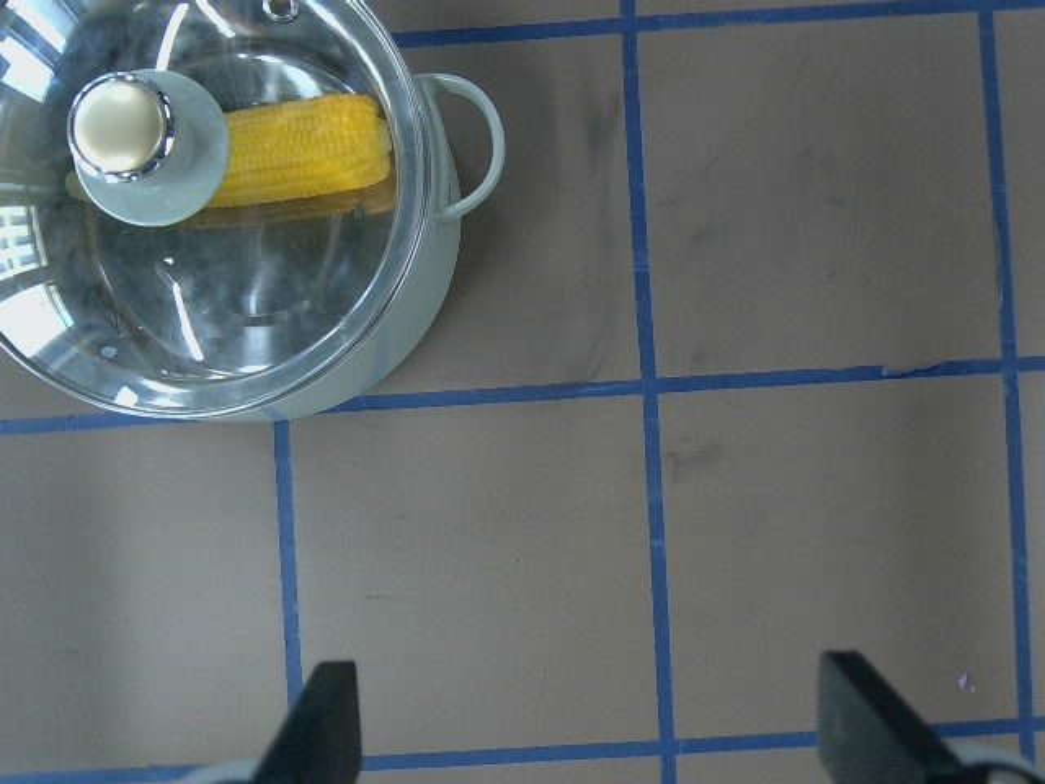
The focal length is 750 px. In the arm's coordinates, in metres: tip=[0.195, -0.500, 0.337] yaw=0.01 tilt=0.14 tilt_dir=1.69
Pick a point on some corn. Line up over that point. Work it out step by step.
Corn: at (306, 147)
Spot straight below the gripper: (555, 504)
Error right in the picture ≈ -0.131 m
Error up in the picture ≈ 0.201 m
Picture right, in the arm's axes = (cos(yaw), sin(yaw)) = (cos(0.01), sin(0.01)) = (1.000, 0.010)
Picture up, in the arm's axes = (-sin(yaw), cos(yaw)) = (-0.010, 1.000)
Move = error right × picture right + error up × picture up = -0.131 × (1.000, 0.010) + 0.201 × (-0.010, 1.000) = (-0.133, 0.200) m
Target = tip + move = (0.195, -0.500) + (-0.133, 0.200) = (0.062, -0.300) m
Distance to move = √((-0.133)² + 0.200²) = 0.240 m
Lined up before the move (within 0.02 m)? 0.240 ≥ 0.02, so no
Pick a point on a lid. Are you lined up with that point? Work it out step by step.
Lid: at (208, 314)
Spot straight below the gripper: (555, 504)
Error right in the picture ≈ -0.204 m
Error up in the picture ≈ 0.121 m
Picture right, in the arm's axes = (cos(yaw), sin(yaw)) = (cos(0.01), sin(0.01)) = (1.000, 0.010)
Picture up, in the arm's axes = (-sin(yaw), cos(yaw)) = (-0.010, 1.000)
Move = error right × picture right + error up × picture up = -0.204 × (1.000, 0.010) + 0.121 × (-0.010, 1.000) = (-0.205, 0.119) m
Target = tip + move = (0.195, -0.500) + (-0.205, 0.119) = (-0.010, -0.381) m
Distance to move = √((-0.205)² + 0.119²) = 0.237 m
Lined up (within 0.02 m)? 0.237 ≥ 0.02, so no
